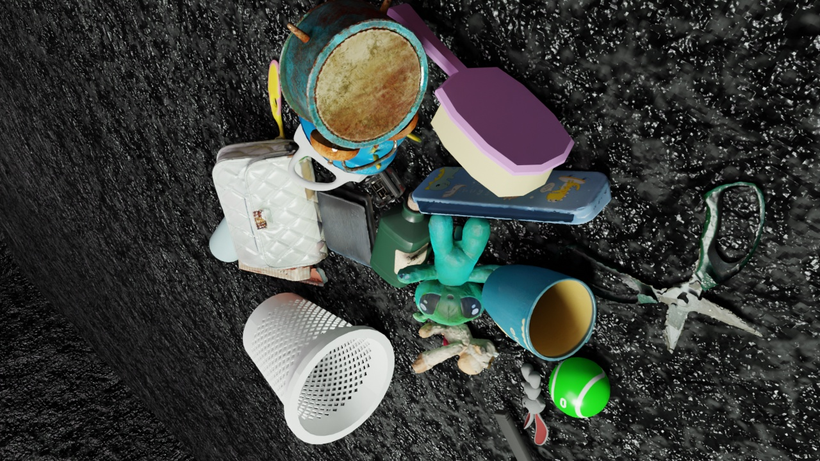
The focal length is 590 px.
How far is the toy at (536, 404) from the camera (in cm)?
74.9
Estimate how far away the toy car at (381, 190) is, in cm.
70.2
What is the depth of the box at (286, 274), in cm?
99.9
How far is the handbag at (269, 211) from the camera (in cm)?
84.3
